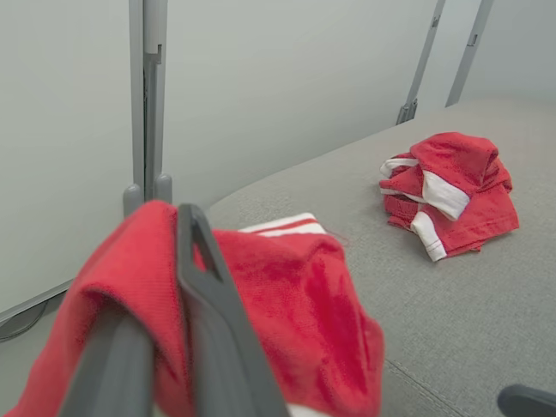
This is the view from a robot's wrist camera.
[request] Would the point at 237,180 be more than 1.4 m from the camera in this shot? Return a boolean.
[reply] false
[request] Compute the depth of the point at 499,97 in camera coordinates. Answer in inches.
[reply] approximately 47.2 in
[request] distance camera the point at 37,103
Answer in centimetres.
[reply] approximately 55.1 cm
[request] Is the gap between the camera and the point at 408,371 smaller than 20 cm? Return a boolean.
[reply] false
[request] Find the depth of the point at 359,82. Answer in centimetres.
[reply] approximately 124.5 cm
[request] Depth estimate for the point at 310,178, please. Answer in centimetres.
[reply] approximately 63.8 cm
